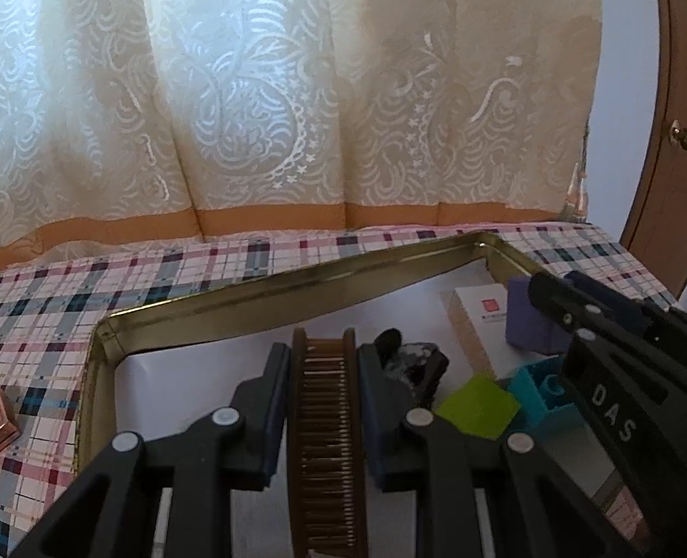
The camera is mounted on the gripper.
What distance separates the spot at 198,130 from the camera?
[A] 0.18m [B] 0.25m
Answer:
[B] 0.25m
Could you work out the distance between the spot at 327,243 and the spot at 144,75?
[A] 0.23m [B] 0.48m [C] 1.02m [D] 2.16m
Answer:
[A] 0.23m
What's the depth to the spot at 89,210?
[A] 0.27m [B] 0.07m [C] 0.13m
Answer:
[A] 0.27m
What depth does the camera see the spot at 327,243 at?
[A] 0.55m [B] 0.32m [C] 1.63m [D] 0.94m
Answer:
[B] 0.32m
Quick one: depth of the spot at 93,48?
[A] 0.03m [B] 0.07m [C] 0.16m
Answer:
[C] 0.16m
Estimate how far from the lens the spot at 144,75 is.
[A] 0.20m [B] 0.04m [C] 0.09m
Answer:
[A] 0.20m
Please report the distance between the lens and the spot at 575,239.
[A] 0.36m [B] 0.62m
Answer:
[A] 0.36m
